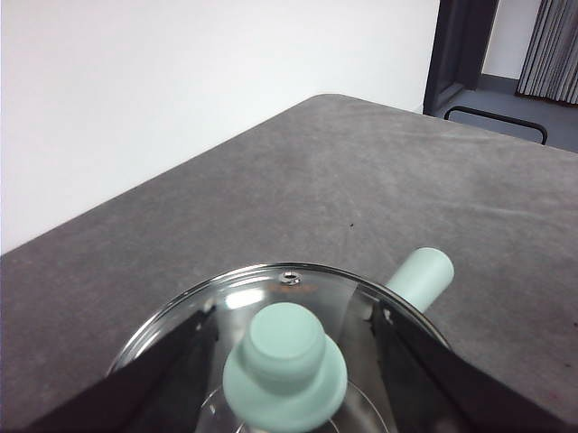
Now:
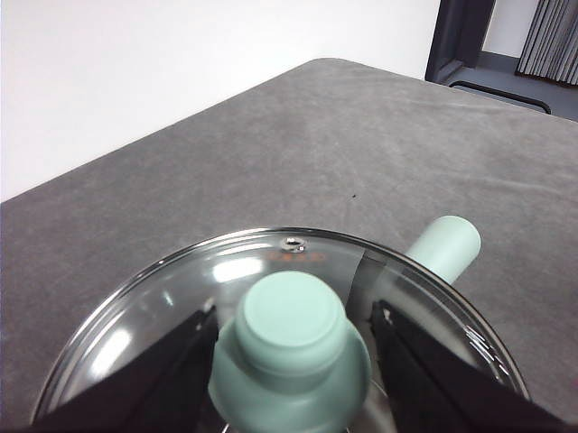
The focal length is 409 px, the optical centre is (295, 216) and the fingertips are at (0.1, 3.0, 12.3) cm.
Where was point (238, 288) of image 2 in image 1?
[246, 314]
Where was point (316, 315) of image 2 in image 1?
[303, 335]
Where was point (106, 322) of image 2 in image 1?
[142, 343]
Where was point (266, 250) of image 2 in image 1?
[268, 282]
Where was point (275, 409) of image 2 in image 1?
[274, 406]
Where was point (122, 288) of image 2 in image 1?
[156, 314]
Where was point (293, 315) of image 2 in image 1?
[286, 336]
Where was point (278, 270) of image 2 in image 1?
[276, 300]
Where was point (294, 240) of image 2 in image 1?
[291, 274]
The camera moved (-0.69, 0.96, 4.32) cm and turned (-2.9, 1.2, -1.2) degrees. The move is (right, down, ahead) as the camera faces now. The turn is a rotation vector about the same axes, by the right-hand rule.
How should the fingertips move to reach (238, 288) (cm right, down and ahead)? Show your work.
Match in image 1: (246, 314)
Lens distortion: small
Without the rotation = (246, 314) rotated by (2.9, -1.2, 1.2) degrees = (236, 291)
Parallax in y = 291 - 288 = 3 px, too small to triangulate
Estimated depth ≈ 18.5 cm
Right of the camera = (x - centre x) × depth / focal length = (238 - 295) × 18.5 / 409 = -2.6 cm
Down from the camera = (y - centre y) × depth / focal length = (288 - 216) × 18.5 / 409 = 3.3 cm
Offset = (right, down, depth) - fingertips = (-2.6, 3.3, 18.5) - (0.1, 3.0, 12.3) = (-2.7, 0.3, 6.2) cm
Would closing now pinch that exact spot? no
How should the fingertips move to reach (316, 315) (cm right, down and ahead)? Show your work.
Match in image 1: (303, 335)
Lens distortion: small
Without the rotation = (303, 335) rotated by (2.9, -1.2, 1.2) degrees = (292, 313)
Parallax in x = 292 - 316 = -24 px
Pixels from centre = 292 - 295 = -3 px
Depth = (focal length × move right - pixels from centre × move ahead) / parallax = (409 × (-0.69) - (-3) × 4.32) / (-24) = (-282.21 - (-12.96)) / (-24) = -269.25 / (-24) = 11.2 cm
Right of the camera = (x - centre x) × depth / focal length = (316 - 295) × 11.2 / 409 = 0.6 cm
Down from the camera = (y - centre y) × depth / focal length = (315 - 216) × 11.2 / 409 = 2.7 cm
Offset = (right, down, depth) - fingertips = (0.6, 2.7, 11.2) - (0.1, 3.0, 12.3) = (0.5, -0.3, -1.1) cm
Would closing now pinch that exact spot? yes
